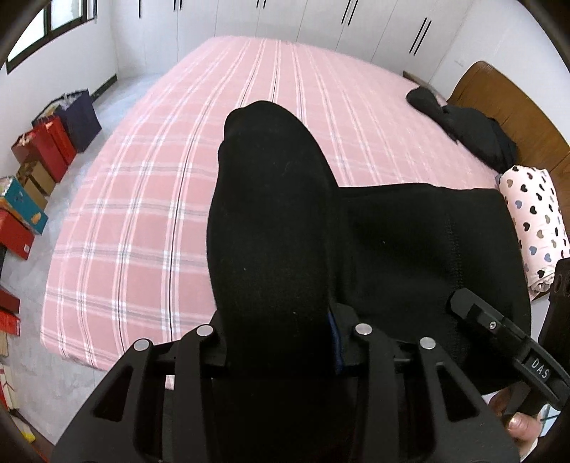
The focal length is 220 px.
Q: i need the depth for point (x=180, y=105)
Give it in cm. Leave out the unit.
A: 43.1
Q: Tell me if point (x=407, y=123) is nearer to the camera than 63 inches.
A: yes
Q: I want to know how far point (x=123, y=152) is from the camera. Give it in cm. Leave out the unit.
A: 33.0
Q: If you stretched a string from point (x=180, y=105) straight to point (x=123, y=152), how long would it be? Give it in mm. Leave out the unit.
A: 195
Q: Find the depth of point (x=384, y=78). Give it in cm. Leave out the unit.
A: 94.3
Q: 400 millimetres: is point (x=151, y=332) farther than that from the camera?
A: no
